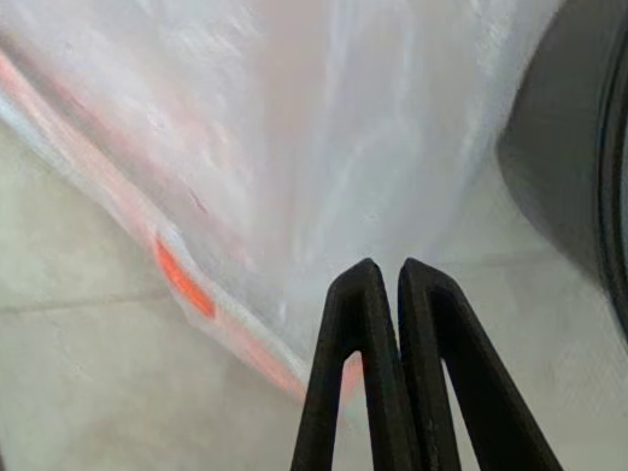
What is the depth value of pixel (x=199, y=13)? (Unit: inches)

About 18.5 in.

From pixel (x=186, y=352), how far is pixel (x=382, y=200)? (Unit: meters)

I'd say 0.177 m.

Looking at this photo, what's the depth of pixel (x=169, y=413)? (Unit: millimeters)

Depth: 547 mm.

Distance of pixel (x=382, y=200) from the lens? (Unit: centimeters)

I'd estimate 48.6 cm.

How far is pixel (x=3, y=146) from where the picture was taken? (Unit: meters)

About 0.528 m.

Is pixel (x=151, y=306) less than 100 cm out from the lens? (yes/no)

Yes

